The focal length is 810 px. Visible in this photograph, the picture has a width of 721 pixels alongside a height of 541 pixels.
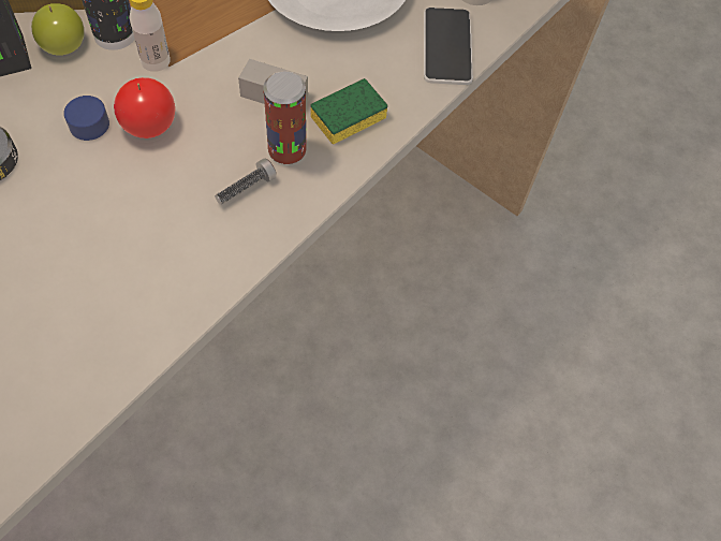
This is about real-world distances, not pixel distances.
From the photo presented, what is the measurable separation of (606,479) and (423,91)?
1031 millimetres

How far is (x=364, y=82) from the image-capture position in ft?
3.805

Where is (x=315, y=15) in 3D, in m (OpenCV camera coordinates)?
(-0.068, -0.391, 1.249)

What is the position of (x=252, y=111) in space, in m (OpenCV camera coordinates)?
(-0.154, -0.228, 1.161)

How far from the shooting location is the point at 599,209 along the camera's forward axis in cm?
213.1

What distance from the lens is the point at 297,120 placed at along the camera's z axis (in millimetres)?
1041

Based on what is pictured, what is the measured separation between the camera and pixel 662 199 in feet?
7.079

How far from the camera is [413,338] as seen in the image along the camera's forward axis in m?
1.927

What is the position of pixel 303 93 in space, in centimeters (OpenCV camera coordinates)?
(-7.2, -22.0, 101.2)

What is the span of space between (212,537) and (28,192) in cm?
90.8

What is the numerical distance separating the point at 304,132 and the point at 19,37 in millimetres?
443

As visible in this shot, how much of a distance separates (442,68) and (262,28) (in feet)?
0.925

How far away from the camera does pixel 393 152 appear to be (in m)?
1.137

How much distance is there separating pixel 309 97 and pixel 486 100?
2.636ft

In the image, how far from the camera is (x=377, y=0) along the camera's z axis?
1271 millimetres

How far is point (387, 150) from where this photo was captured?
113.9 centimetres

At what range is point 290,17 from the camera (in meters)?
1.218
